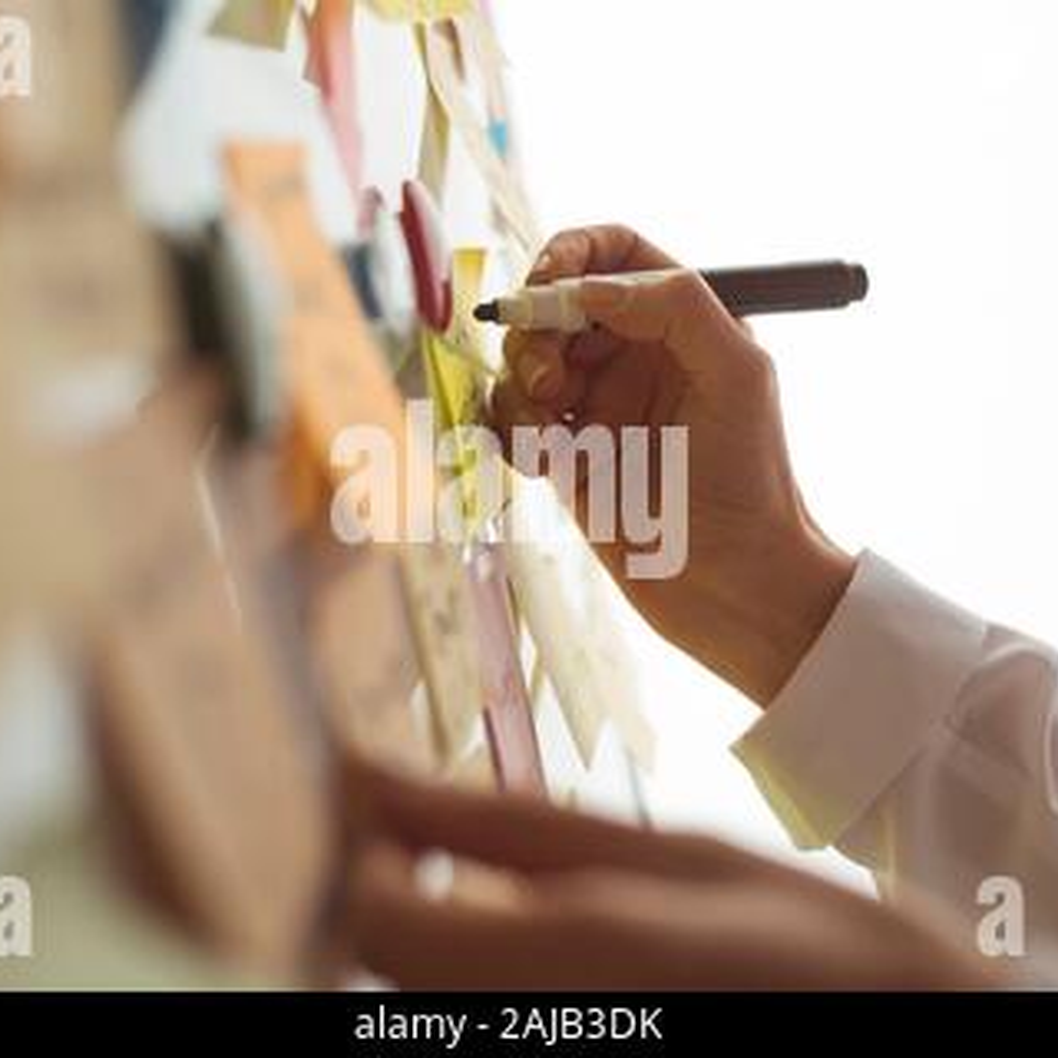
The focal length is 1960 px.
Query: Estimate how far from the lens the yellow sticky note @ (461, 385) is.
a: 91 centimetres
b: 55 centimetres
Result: b: 55 centimetres
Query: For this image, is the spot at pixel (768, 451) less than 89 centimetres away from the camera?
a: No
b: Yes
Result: b: Yes
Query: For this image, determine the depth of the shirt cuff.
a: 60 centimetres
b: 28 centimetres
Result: a: 60 centimetres
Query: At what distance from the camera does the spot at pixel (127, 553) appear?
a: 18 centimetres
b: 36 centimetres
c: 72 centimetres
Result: b: 36 centimetres
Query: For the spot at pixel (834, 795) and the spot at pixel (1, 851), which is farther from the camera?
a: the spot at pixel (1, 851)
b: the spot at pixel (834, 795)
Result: b: the spot at pixel (834, 795)
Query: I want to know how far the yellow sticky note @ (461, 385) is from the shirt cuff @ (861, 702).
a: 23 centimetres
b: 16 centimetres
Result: b: 16 centimetres
